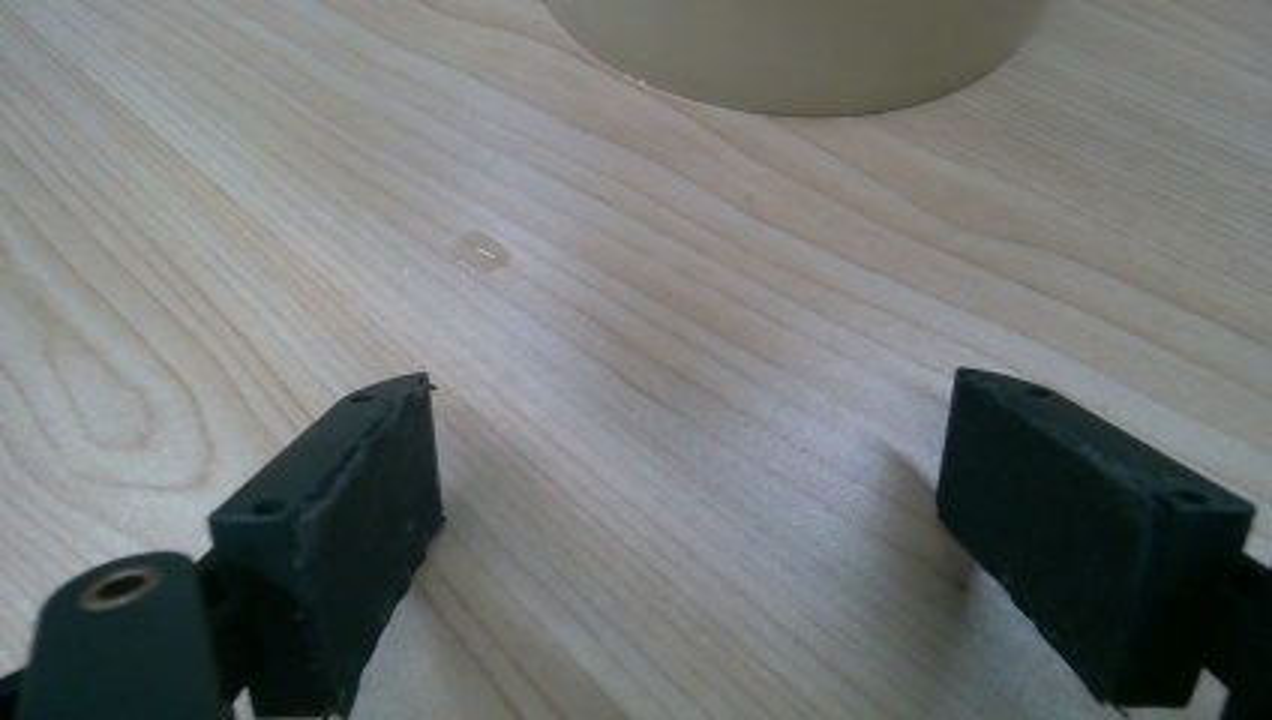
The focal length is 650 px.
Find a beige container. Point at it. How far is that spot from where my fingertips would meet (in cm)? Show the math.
Where the fingertips would meet: pixel (686, 397), depth ≈ 11.2 cm
Beige container: pixel (766, 55), depth ≈ 13.3 cm
Ahead = object depth − fingertip depth = 13.3 − 11.2 = 2.1 cm
Right of the fingertips ≈ 1.8 cm
Down from the fingertips ≈ -6.9 cm
Straight-line distance = √(ahead² + right² + down²) = √(2.1² + 1.8² + (-6.9)²) = 7.4 cm
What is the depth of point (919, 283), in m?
0.122
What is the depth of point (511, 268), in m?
0.124
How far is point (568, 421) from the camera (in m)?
0.109
